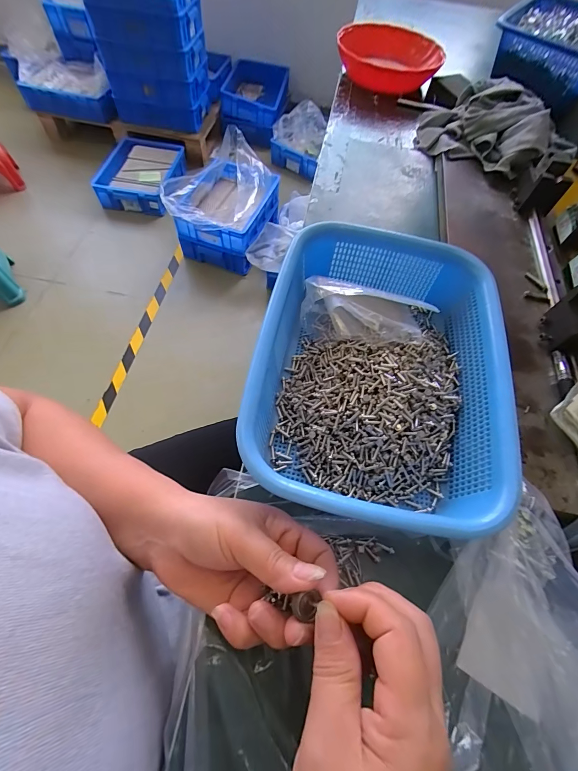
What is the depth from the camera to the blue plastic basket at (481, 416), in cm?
31.4
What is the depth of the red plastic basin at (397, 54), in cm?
67.3
